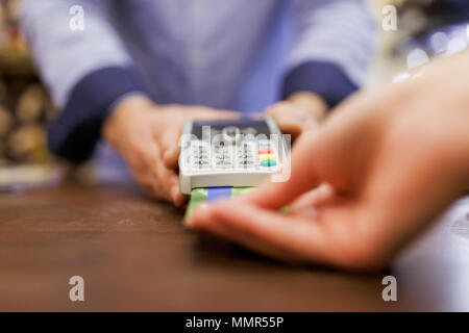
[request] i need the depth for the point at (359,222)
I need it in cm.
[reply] ~34.5 centimeters.
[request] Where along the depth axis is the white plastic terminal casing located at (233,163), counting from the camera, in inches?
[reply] ~18.4 inches.
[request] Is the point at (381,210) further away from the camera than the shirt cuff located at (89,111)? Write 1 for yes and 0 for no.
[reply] 0
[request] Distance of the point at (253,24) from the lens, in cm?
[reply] ~83.6 centimeters.
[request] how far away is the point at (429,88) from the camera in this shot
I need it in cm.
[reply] ~33.7 centimeters.
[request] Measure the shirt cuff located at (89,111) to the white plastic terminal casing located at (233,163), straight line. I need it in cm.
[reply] ~24.7 centimeters.
